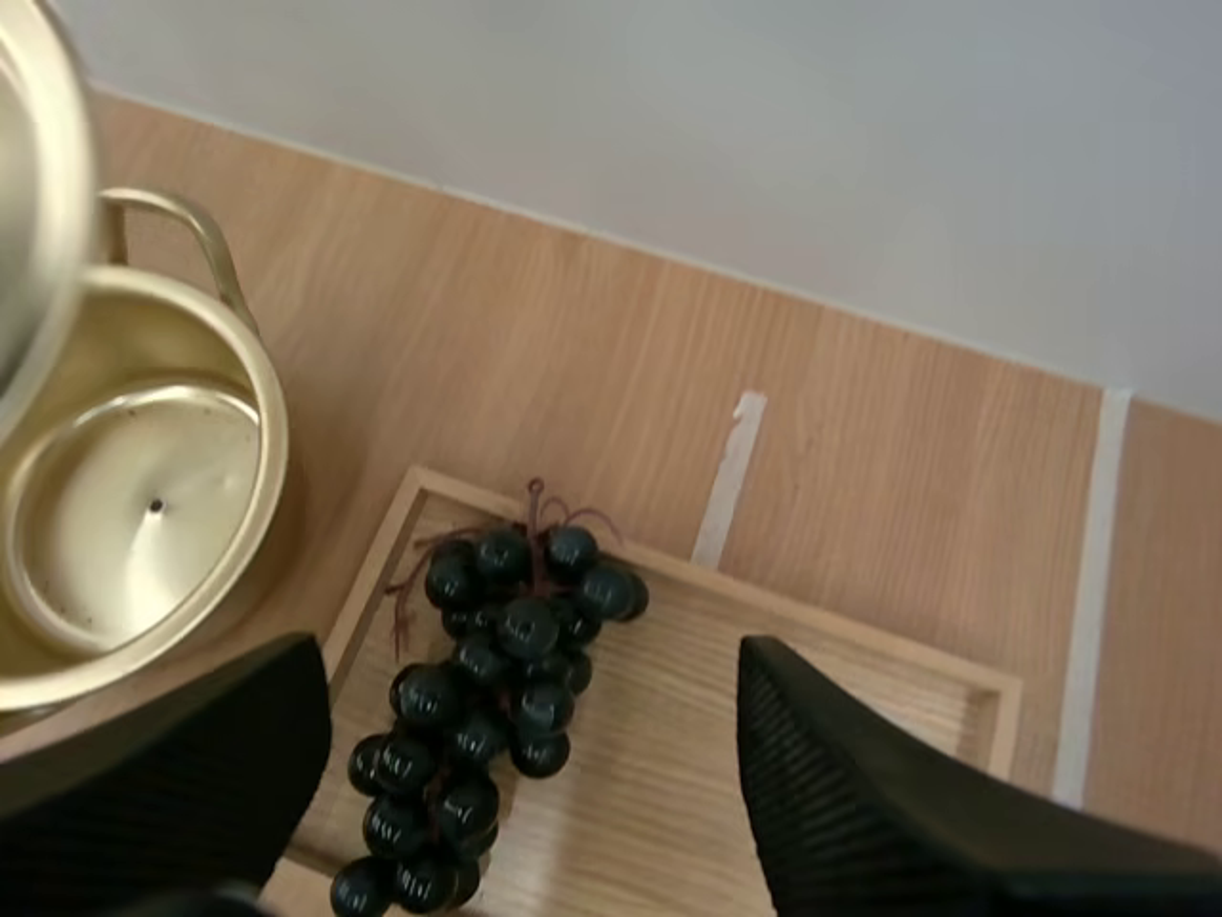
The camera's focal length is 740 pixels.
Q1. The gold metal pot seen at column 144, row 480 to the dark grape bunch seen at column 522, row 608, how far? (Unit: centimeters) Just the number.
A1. 19.9

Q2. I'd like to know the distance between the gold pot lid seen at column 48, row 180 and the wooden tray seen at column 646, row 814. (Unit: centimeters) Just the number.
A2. 27.0

